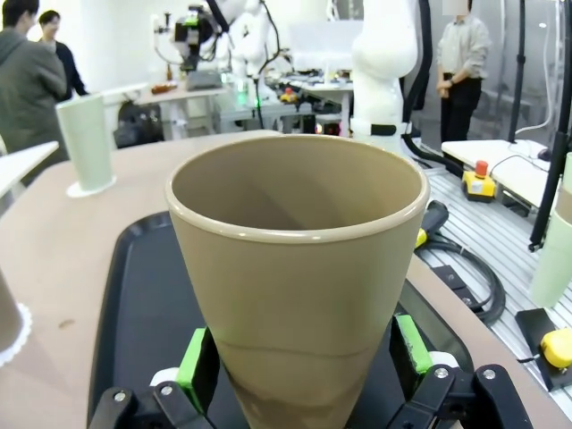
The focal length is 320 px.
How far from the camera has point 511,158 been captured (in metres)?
0.84

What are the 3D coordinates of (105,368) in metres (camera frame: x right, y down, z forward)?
(-0.132, 0.109, 0.194)

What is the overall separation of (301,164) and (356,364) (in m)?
0.07

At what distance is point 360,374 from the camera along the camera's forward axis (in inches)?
4.18

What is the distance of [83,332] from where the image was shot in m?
0.23

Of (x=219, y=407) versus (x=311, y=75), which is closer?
(x=219, y=407)

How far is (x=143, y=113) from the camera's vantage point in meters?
2.51

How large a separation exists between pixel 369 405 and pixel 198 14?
0.67 m

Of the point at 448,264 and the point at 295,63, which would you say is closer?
the point at 448,264

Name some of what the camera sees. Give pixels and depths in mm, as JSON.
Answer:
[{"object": "held cup", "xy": [299, 277], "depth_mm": 68}]

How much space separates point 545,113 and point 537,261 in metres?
2.33

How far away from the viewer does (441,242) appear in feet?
1.90

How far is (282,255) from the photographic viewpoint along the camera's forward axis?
0.213 ft

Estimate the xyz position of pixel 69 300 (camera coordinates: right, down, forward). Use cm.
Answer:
(-21.5, 8.0, 26.4)

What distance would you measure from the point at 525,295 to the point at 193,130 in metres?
2.13

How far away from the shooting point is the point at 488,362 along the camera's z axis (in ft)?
0.64

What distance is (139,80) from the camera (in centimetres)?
377.1

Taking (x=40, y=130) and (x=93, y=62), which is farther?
(x=93, y=62)
